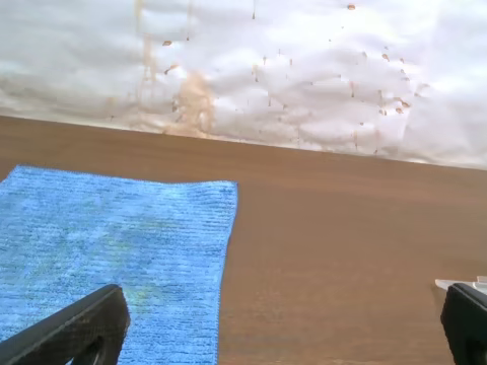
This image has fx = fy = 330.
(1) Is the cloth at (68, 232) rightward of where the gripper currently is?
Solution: No
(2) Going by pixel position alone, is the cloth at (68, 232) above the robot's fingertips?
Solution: Yes
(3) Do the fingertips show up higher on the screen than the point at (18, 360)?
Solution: Yes
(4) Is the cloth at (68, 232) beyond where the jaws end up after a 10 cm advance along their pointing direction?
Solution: Yes
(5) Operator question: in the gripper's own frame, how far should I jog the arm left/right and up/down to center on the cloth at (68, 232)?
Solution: Left 23.9 cm and down 12.9 cm
